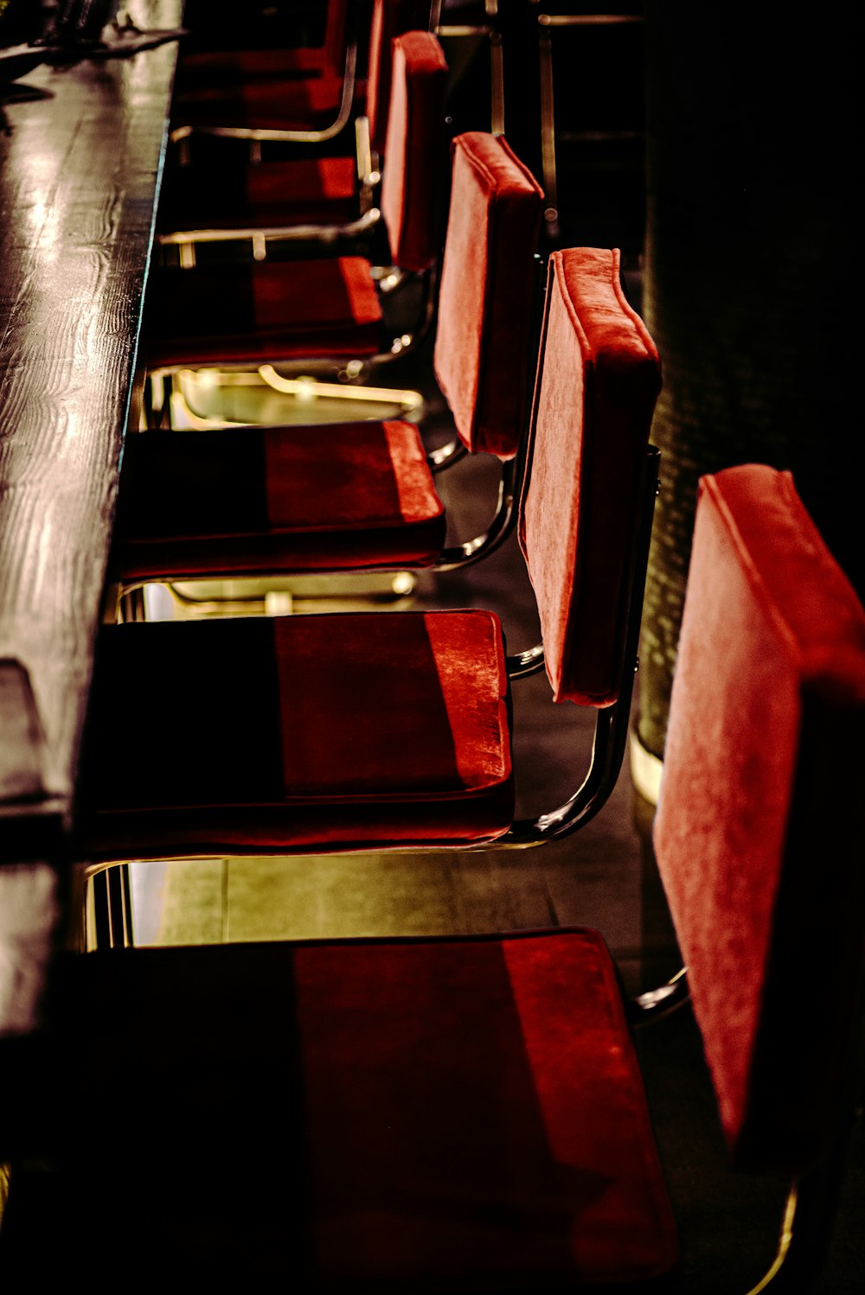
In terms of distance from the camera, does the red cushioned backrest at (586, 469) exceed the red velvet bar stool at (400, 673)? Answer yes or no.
No.
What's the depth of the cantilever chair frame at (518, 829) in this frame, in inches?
60.0in.
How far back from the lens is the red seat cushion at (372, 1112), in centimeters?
126.3cm.
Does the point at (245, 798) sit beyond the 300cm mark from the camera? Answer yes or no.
No.
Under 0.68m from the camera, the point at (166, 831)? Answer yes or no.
No.
